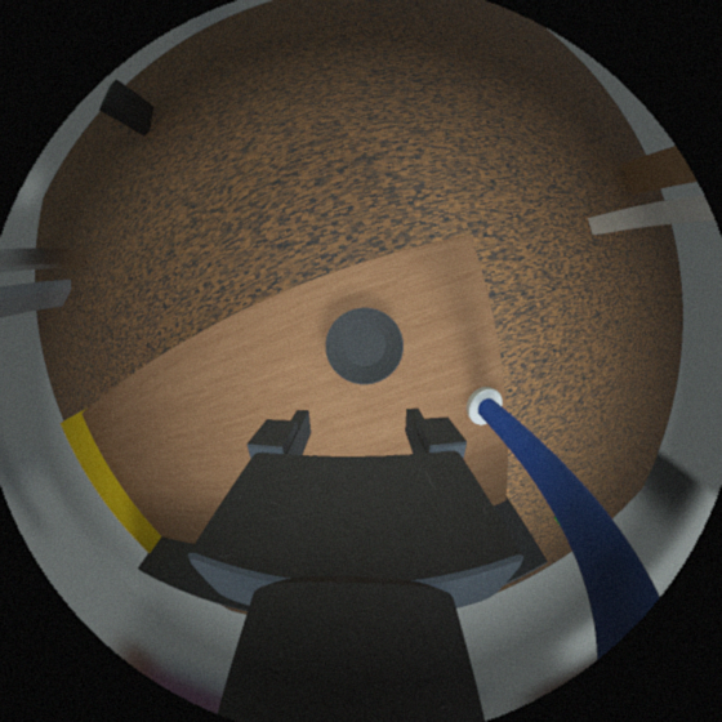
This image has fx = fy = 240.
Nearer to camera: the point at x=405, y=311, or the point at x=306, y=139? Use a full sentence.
When the point at x=405, y=311 and the point at x=306, y=139 are compared by distance to the camera, the closer is the point at x=405, y=311.
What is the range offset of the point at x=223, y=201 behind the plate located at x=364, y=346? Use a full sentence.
Taking the plate located at x=364, y=346 as the reference, the point at x=223, y=201 is farther away by 437 millimeters.
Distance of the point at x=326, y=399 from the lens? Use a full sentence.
Seen from the camera, the point at x=326, y=399 lies at a depth of 499 millimeters.
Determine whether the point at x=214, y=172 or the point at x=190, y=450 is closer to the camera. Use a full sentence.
Checking the point at x=214, y=172 against the point at x=190, y=450, the one with less depth is the point at x=190, y=450.
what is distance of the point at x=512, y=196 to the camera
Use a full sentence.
Relative to the camera, the point at x=512, y=196 sits at a depth of 885 millimeters.
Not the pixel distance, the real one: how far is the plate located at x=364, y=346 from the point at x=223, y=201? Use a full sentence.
The 3D distance between the plate located at x=364, y=346 and the point at x=223, y=201 comes to 1174 millimeters.
